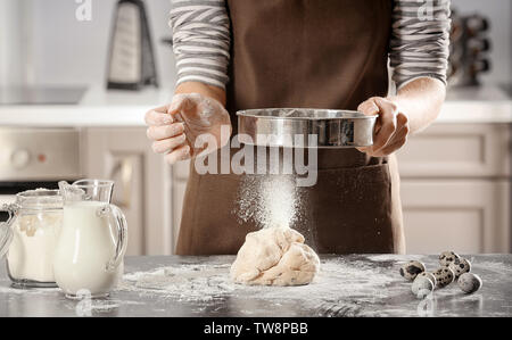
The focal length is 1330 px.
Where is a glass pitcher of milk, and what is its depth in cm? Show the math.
Position in the image: (90, 240)
Edge pixels: (88, 295), (91, 180)
Span in pixels = sqrt((91 - 88)**2 + (295 - 180)**2) = 115 px
Real span ~ 16.9 cm
Distance = focal length * real span / span in pixels = 1330 * 16.9 / 115 = 195.5 cm
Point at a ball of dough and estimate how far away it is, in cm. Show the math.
Position in the image: (274, 259)
Edge pixels: (234, 260), (318, 257)
Span in pixels = sqrt((318 - 234)**2 + (260 - 257)**2) = 84 px
Real span ~ 12.7 cm
Distance = focal length * real span / span in pixels = 1330 * 12.7 / 84 = 201.1 cm
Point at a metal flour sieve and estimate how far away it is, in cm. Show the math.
Position in the image: (305, 127)
Edge pixels: (238, 126), (373, 129)
Span in pixels = sqrt((373 - 238)**2 + (129 - 126)**2) = 135 px
Real span ~ 21.0 cm
Distance = focal length * real span / span in pixels = 1330 * 21.0 / 135 = 206.9 cm
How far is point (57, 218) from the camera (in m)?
2.011
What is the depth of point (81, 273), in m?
1.920
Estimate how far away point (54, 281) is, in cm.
198.7
